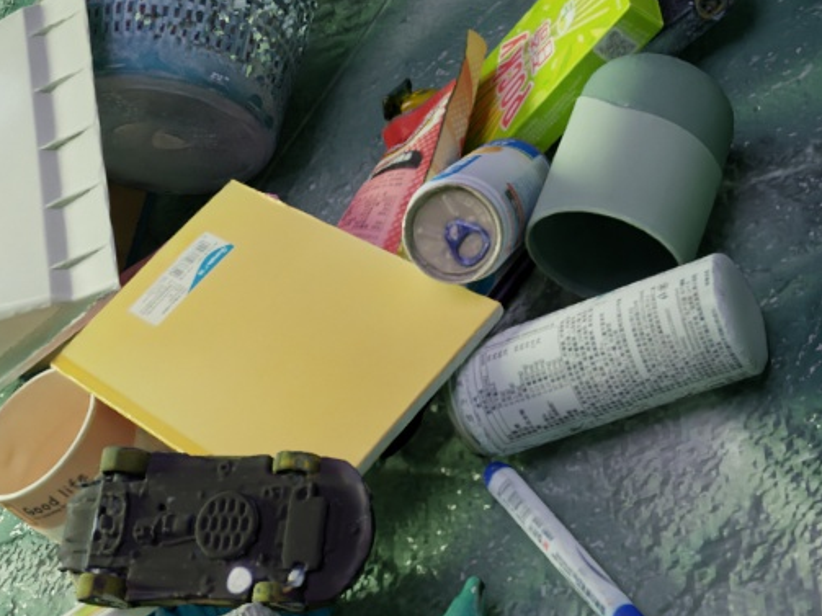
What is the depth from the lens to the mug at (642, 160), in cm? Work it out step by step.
Opposite edges: (673, 56), (587, 297)
Actual size across the view ≈ 12.9 cm
Size in the image = √((673 - 587)² + (297 - 56)²) = 256 px
Focal length ≈ 1500 px
Distance from the camera = focal length × actual size / size in the image = 1500 × 12.9 / 256 = 75.6 cm
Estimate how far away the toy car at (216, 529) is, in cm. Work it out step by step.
Opposite edges: (63, 529), (373, 539)
Actual size across the view ≈ 13.6 cm
Size in the image = √((373 - 63)² + (539 - 529)²) = 310 px
Distance from the camera = focal length × actual size / size in the image = 1500 × 13.6 / 310 = 65.8 cm
